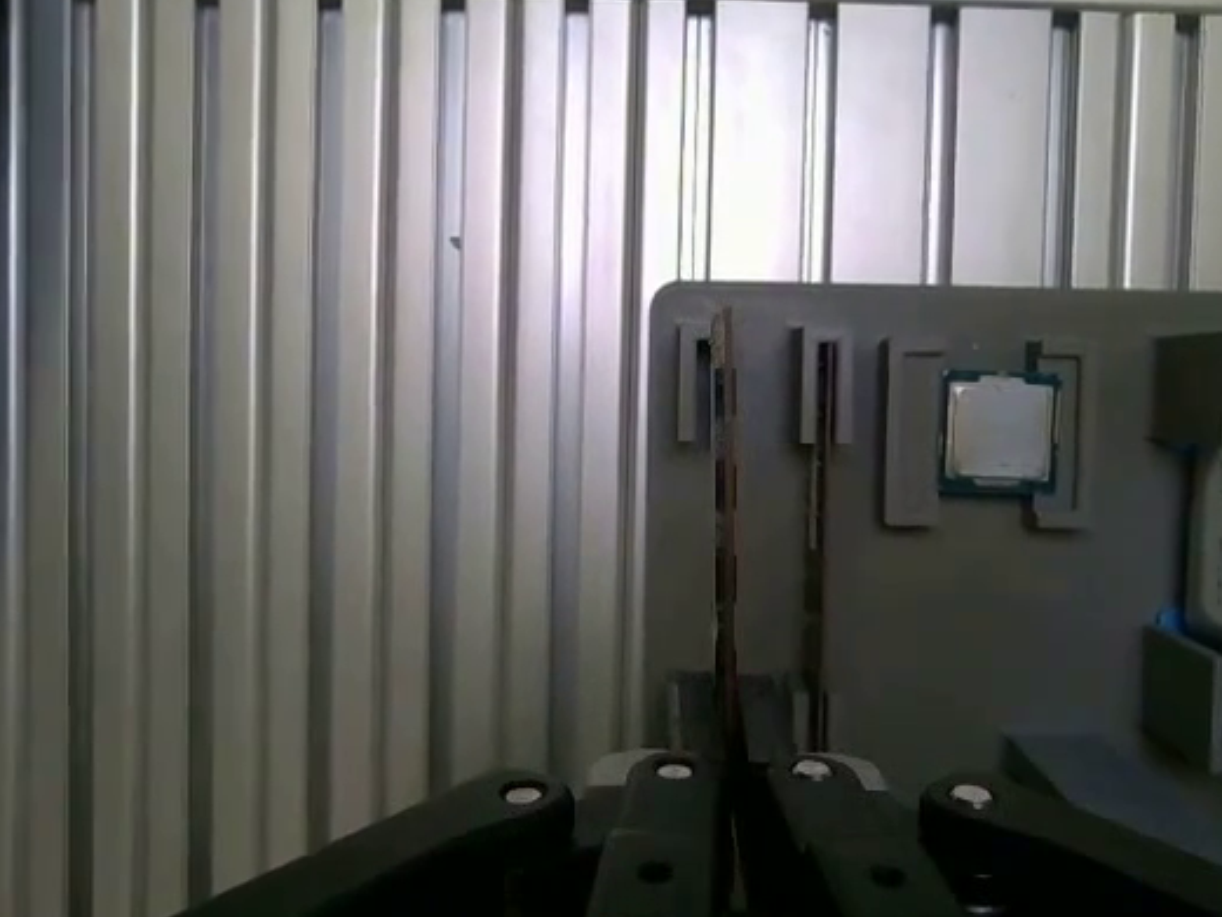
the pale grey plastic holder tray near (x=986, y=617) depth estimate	30 cm
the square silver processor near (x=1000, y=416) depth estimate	28 cm
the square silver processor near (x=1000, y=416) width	3 cm
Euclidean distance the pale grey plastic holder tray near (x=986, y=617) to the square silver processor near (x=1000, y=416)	7 cm
